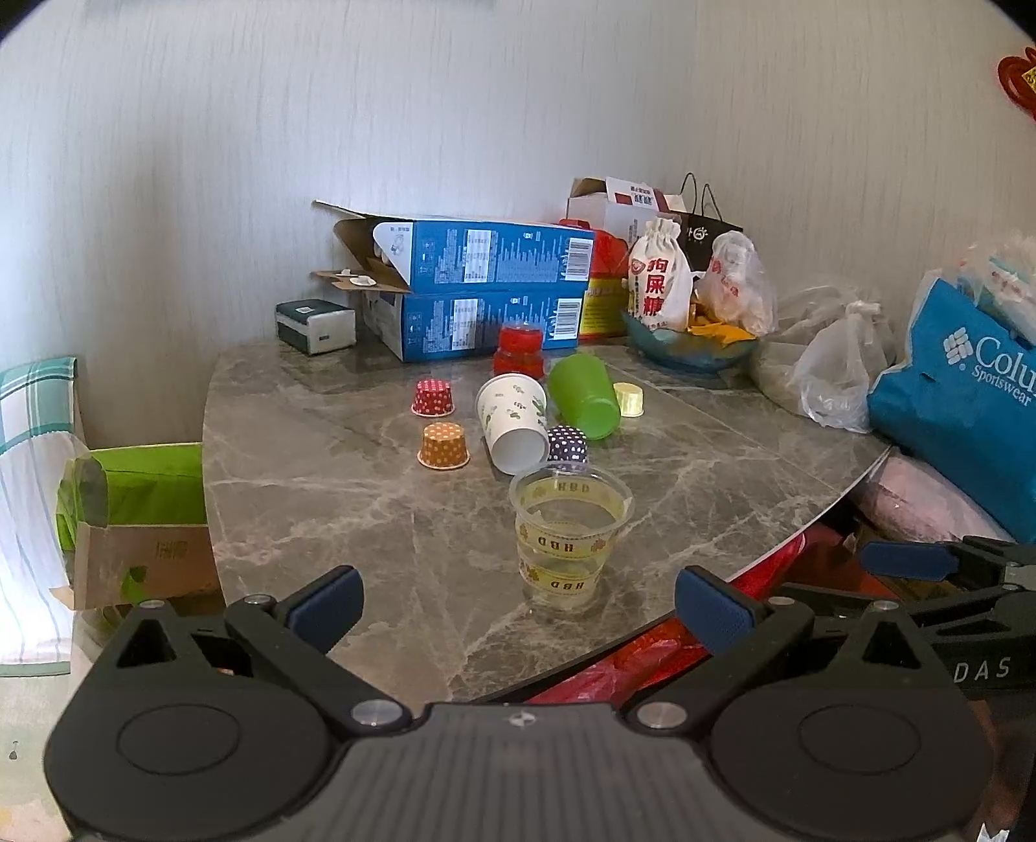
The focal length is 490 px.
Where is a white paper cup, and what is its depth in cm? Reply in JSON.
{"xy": [512, 414], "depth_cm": 42.6}
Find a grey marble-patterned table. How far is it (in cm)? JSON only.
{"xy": [311, 493], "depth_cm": 38.9}
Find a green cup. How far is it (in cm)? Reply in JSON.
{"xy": [585, 396], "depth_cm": 48.7}
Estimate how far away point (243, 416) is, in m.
0.50
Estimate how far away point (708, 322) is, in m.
0.77
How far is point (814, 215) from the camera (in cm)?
84.6
